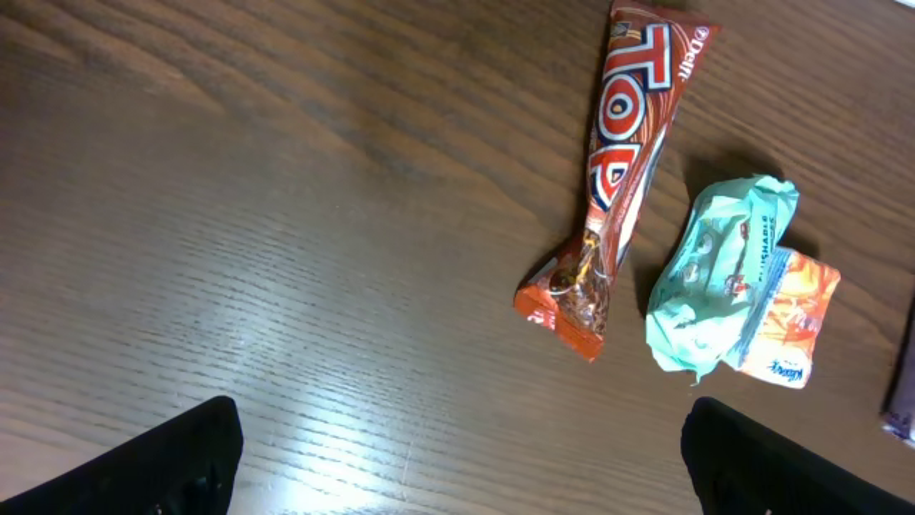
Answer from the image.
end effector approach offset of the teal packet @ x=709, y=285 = 14.4 cm
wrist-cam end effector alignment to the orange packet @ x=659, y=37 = right: 9.3 cm, then up: 7.0 cm
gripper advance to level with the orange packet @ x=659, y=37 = 16.8 cm
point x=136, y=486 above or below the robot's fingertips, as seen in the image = below
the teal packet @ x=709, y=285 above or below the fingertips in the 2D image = above
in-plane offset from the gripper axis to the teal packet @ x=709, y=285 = right: 13.3 cm, then down: 4.9 cm
